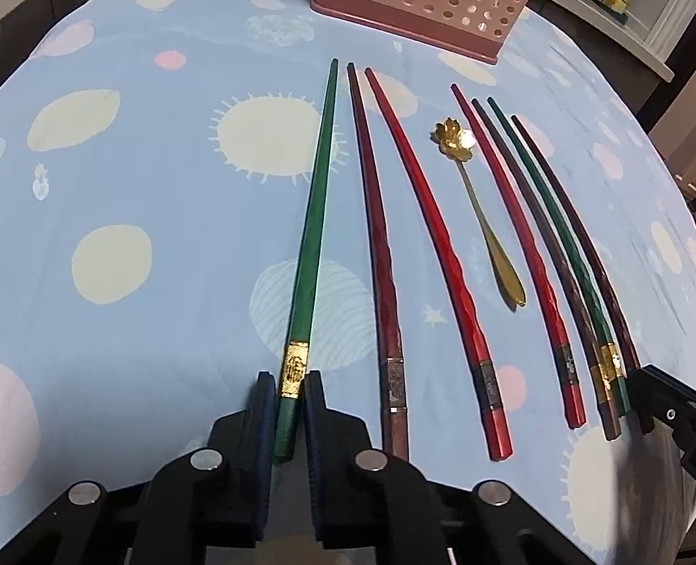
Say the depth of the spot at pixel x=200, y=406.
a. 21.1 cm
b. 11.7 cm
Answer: b
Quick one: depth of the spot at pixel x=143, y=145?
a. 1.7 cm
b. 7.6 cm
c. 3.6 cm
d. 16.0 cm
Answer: d
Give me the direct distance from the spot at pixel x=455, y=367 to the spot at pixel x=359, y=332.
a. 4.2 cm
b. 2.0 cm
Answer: a
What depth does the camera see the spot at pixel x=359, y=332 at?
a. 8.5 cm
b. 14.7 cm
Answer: b
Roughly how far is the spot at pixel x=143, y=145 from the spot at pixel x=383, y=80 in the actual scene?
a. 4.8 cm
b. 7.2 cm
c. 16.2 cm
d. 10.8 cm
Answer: c
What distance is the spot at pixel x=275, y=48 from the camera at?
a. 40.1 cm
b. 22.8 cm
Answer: b
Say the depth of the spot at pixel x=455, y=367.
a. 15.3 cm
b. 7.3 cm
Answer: a
